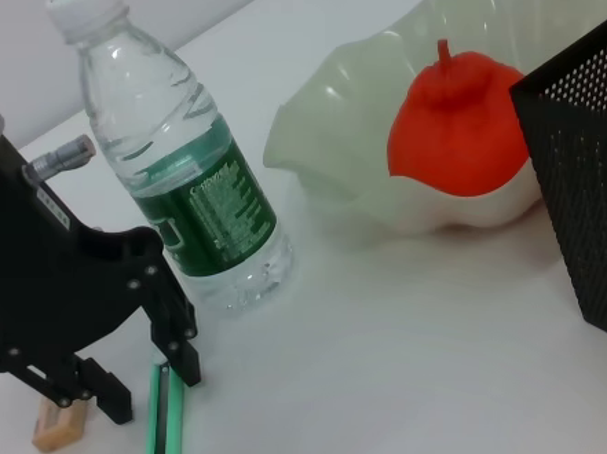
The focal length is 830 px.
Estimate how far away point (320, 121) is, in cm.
49.3
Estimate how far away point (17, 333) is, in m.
0.342
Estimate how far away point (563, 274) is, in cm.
36.1
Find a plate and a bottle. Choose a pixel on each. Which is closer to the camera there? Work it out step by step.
Plate: pixel (331, 145), depth ≈ 48.4 cm
Bottle: pixel (183, 178), depth ≈ 39.4 cm
Depths: 39.4 < 48.4
Closer to the camera: bottle
